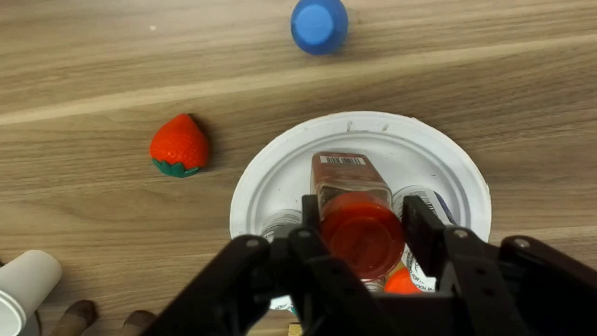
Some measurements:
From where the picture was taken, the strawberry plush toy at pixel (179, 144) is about 25 cm away.
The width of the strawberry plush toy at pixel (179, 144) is 4 cm.
